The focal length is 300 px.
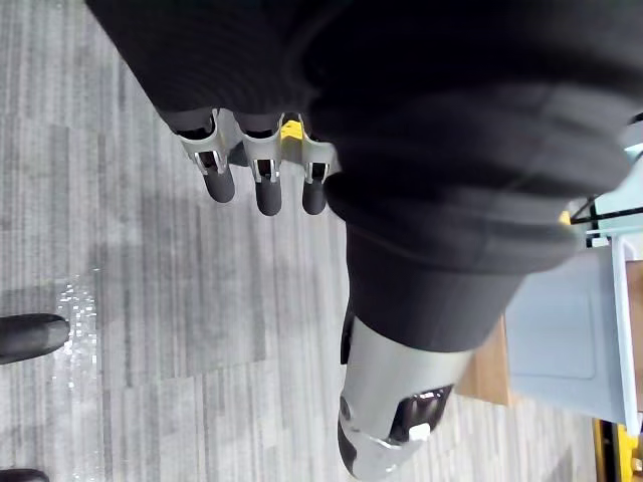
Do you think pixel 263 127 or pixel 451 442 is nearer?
pixel 263 127

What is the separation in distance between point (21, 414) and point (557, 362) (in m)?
1.339

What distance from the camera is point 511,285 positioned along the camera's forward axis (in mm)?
75

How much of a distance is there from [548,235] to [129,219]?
0.645 m

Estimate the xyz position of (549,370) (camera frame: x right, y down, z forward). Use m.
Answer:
(0.737, 0.399, 1.033)

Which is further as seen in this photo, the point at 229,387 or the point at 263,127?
the point at 229,387

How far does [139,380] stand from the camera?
53.9cm

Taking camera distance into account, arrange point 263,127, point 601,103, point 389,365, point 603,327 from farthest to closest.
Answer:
point 603,327, point 263,127, point 389,365, point 601,103

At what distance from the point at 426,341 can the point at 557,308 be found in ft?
3.911

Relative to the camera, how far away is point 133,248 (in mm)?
556

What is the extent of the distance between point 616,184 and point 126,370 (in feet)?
2.164

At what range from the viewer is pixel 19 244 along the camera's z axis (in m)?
0.469

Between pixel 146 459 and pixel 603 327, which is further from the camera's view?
pixel 603 327

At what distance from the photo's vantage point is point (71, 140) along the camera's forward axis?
1.712ft

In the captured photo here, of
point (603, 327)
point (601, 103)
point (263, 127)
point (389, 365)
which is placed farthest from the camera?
point (603, 327)

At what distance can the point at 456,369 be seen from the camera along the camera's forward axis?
100 mm

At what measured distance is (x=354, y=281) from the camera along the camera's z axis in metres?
0.091

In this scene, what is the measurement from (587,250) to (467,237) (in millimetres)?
1175

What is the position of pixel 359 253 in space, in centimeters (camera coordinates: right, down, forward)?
(0.8, 0.1, 8.2)

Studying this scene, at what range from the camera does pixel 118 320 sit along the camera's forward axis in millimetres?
532

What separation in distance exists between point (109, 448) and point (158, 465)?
0.088 m

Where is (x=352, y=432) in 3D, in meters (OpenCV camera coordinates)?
(0.010, 0.081, 0.137)

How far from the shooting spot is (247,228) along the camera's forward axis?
27.41 inches
